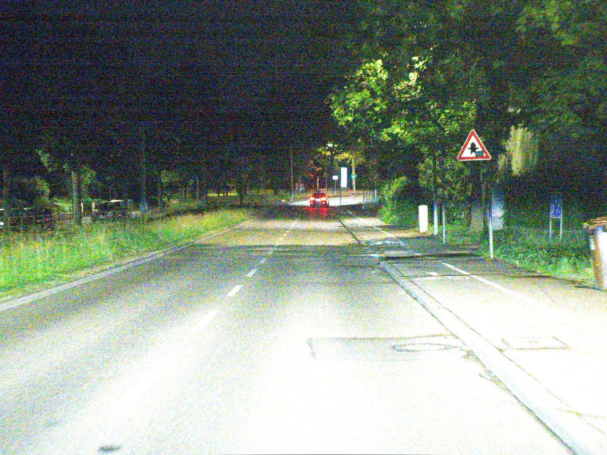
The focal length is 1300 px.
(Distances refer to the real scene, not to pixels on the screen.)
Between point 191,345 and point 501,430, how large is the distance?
19.8ft

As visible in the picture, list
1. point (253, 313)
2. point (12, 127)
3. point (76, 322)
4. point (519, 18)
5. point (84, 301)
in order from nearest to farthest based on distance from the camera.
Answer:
point (76, 322) < point (253, 313) < point (84, 301) < point (519, 18) < point (12, 127)

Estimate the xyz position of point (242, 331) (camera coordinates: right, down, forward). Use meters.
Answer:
(-0.74, 1.26, 15.81)

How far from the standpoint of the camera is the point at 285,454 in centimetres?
805

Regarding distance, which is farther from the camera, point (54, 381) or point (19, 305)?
point (19, 305)

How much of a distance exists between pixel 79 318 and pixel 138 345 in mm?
3538

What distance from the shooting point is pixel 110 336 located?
15.2 m

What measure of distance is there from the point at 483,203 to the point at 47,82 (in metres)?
25.9

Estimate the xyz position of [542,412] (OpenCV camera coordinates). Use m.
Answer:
(1.71, 1.31, 9.28)

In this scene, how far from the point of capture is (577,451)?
7.92m

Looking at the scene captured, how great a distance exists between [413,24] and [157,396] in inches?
622

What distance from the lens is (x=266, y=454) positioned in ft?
26.4

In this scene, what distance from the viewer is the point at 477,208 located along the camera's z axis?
2163 inches

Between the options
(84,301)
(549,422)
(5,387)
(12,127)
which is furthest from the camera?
(12,127)

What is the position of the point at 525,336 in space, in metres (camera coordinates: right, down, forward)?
(2.39, 1.16, 13.98)

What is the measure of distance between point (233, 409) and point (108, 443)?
65.1 inches

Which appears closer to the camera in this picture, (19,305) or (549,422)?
(549,422)

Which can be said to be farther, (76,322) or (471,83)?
(471,83)

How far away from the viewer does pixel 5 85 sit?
2414 inches

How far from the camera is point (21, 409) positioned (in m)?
9.79

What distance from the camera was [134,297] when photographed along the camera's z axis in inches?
861

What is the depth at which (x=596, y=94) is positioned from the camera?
76.7 ft

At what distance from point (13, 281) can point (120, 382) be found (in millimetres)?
11283
